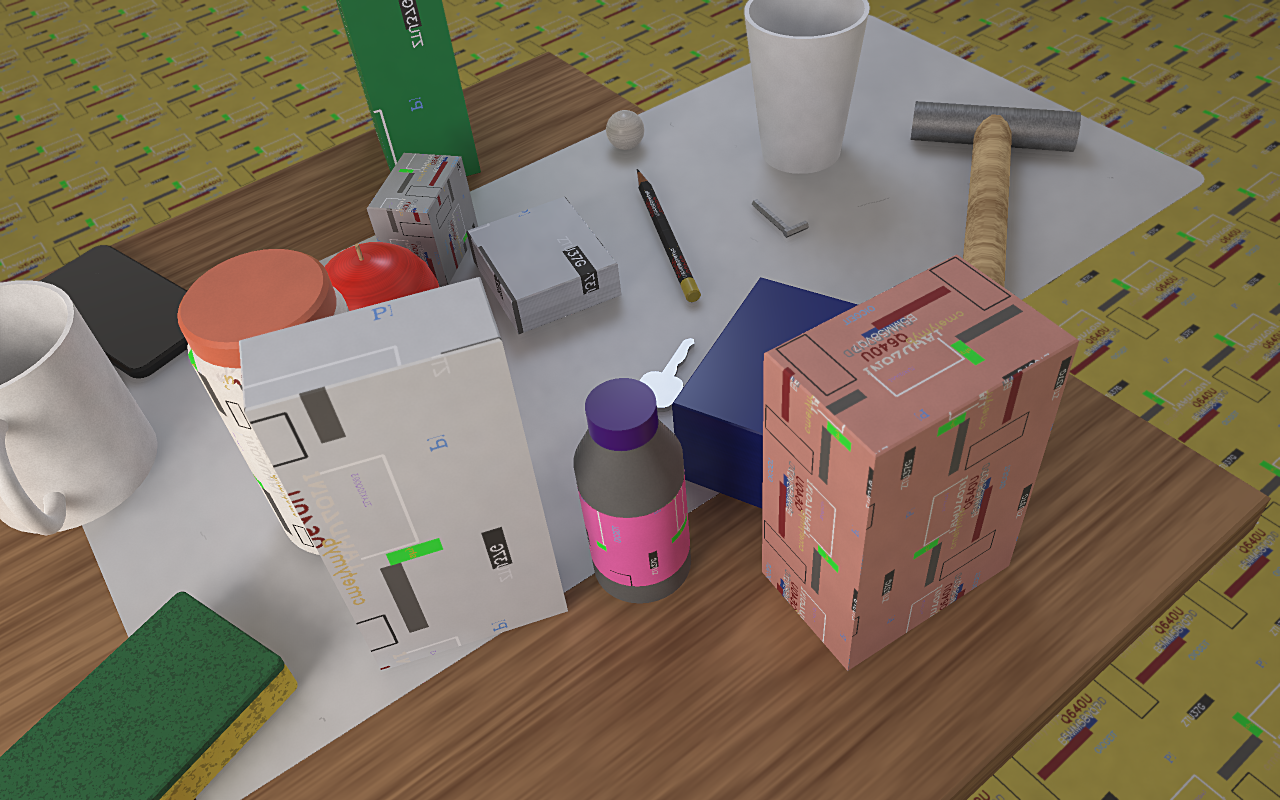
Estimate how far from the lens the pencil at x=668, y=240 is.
26.6 in
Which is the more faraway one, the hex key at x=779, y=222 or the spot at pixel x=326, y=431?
The hex key at x=779, y=222
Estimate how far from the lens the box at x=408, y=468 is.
15.6 in
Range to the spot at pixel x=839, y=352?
15.5 in
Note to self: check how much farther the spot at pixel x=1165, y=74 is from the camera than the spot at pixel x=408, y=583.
78.9 in
